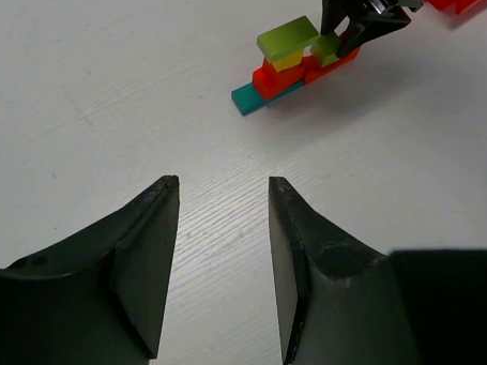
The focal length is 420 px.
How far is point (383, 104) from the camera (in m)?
0.456
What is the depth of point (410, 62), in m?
0.480
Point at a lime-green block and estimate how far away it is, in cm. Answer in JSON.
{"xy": [293, 36], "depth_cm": 36.8}
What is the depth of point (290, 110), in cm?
44.9
